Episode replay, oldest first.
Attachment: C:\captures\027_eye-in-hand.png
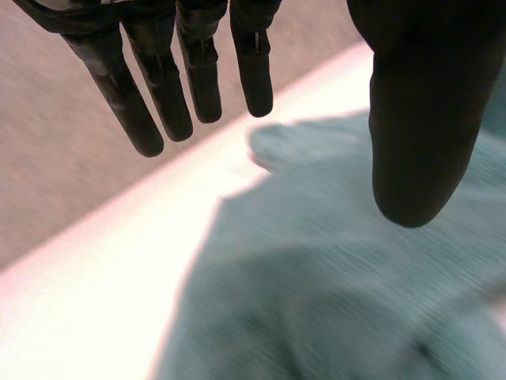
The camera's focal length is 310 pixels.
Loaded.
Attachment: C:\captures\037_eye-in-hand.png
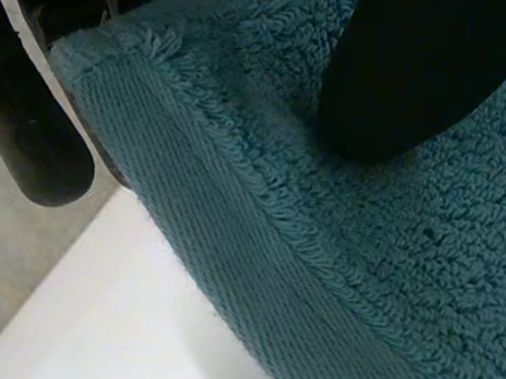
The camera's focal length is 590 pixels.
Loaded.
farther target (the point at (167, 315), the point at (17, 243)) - The point at (17, 243)
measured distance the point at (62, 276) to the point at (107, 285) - 110 millimetres
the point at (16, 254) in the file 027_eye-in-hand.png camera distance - 657 millimetres
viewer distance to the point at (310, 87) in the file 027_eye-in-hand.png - 827 millimetres
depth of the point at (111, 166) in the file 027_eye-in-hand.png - 708 millimetres
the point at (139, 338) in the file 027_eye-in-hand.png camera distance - 329 millimetres
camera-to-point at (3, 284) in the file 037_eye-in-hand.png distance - 535 millimetres
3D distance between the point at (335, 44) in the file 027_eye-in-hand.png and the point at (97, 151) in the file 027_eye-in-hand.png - 733 millimetres
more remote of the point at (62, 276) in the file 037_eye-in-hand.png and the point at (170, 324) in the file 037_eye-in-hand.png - The point at (62, 276) in the file 037_eye-in-hand.png
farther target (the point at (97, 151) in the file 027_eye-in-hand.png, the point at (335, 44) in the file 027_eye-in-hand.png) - The point at (335, 44) in the file 027_eye-in-hand.png
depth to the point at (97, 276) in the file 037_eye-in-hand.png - 446 millimetres
